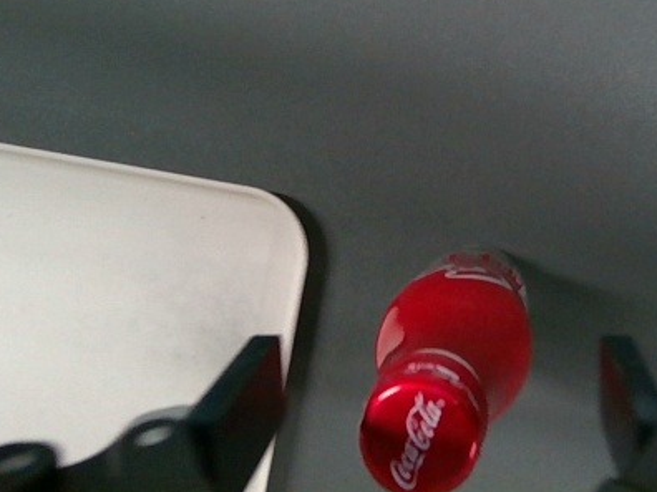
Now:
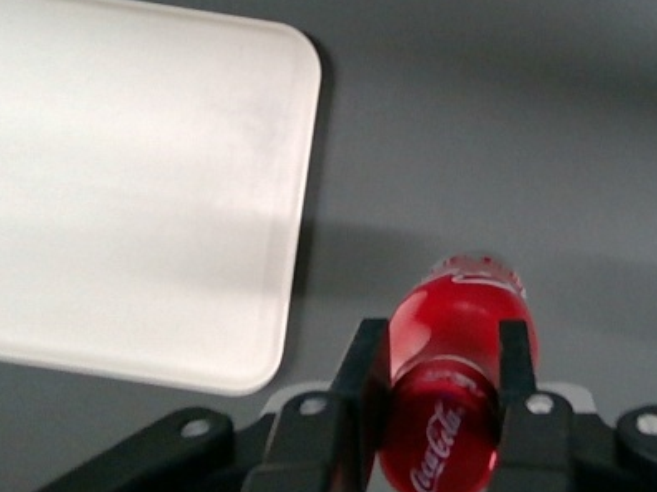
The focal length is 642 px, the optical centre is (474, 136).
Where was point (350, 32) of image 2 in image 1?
[352, 198]
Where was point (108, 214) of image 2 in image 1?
out of view
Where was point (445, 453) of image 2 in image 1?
moved
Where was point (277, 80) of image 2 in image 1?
[249, 263]
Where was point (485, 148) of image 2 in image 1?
[539, 368]
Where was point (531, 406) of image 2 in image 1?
on the gripper
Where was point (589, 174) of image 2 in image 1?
out of view
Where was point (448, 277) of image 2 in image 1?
moved
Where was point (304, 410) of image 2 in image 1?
on the gripper
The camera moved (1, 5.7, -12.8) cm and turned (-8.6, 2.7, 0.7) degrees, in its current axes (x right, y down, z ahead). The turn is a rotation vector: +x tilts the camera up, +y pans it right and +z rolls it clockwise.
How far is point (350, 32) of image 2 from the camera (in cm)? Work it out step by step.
Match in image 1: (352, 198)
Lens distortion: small
Corrected for the turn = (352, 198) rotated by (8.6, -2.7, -0.7) degrees = (321, 103)
Shift in y = 103 − 32 = 71 px
Pixels from centre = 103 − 136 = -33 px
Depth = (focal length × move down − pixels from centre × move ahead) / shift = (642 × 5.7 − (-33) × (-12.8)) / 71 = (3659.4 − 422.4) / 71 = 3237 / 71 = 45.6 cm
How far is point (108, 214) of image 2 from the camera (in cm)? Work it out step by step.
Match in image 1: out of view, so can't triangulate
Estimated depth ≈ 45.6 cm
